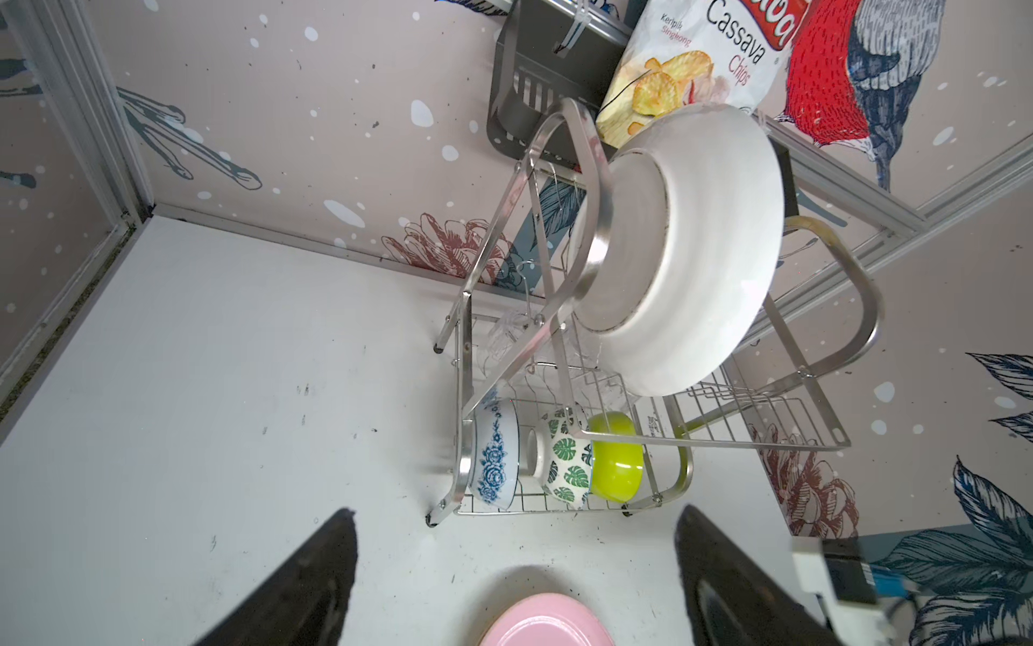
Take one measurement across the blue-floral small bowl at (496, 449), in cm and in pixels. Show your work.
Actual size ≈ 4.8 cm
Edges: (474, 452), (519, 455)
Size in pixels = √((519 - 474)² + (455 - 452)²) = 45 px
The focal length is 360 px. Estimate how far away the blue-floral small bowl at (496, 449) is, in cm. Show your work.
Depth = focal length · actual size / size in pixels = 360 · 4.8 / 45 = 38.4 cm
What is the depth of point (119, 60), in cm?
39.9
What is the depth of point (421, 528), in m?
0.443
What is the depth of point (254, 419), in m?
0.428
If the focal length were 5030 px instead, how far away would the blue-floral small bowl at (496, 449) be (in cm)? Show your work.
Depth = focal length · actual size / size in pixels = 5030 · 4.8 / 45 = 536.5 cm
